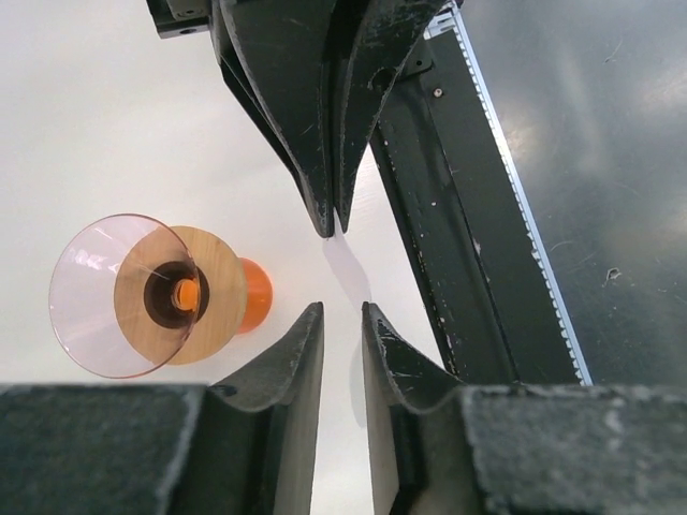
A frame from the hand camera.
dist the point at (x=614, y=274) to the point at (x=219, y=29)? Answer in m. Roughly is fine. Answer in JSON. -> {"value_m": 0.46}
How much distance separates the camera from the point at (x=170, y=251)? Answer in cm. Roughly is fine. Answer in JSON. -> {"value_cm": 36}
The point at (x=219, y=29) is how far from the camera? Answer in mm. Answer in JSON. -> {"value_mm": 132}
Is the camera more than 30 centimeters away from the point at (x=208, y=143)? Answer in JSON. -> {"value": true}
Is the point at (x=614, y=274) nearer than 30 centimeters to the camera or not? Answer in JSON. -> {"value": false}
